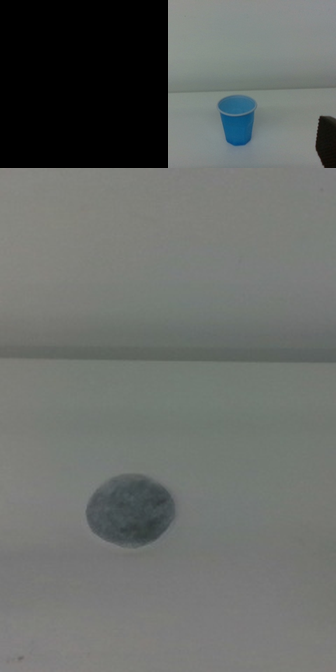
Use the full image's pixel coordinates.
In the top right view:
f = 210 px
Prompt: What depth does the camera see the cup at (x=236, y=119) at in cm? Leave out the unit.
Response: 34.3

